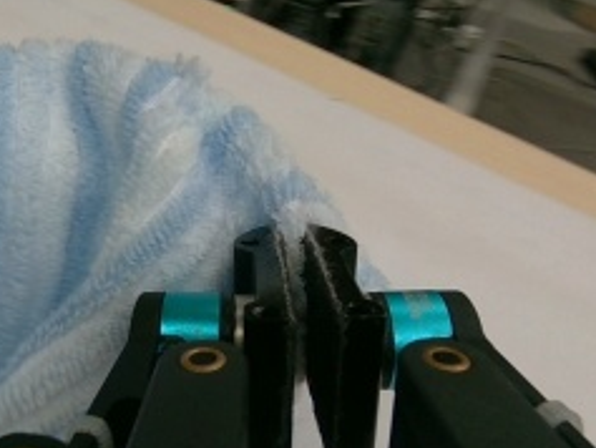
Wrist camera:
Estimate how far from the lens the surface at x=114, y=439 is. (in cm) The surface at x=114, y=439 sits about 6.7 cm away.
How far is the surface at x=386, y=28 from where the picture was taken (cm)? Approximately 155.8 cm.
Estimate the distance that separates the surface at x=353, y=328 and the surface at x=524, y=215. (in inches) About 8.4 in.
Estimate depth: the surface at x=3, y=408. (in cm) Somewhere near 10.8 cm.
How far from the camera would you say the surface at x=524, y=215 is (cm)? The camera is 26.9 cm from the surface at x=524, y=215.
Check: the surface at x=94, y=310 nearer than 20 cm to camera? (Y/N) Y.
